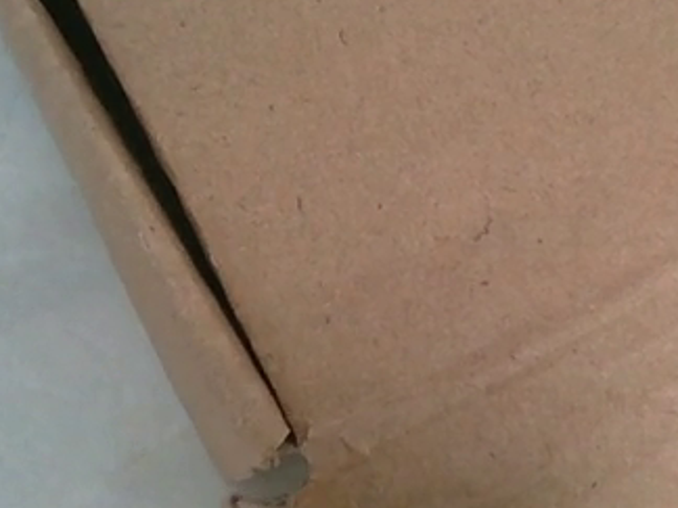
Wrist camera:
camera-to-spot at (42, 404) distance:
13 cm.
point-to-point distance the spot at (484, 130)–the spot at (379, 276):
3 cm.
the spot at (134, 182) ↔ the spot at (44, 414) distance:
4 cm.
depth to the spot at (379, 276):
11 cm.
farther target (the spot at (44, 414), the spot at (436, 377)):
The spot at (44, 414).
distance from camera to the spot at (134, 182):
11 cm.
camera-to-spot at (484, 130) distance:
12 cm.
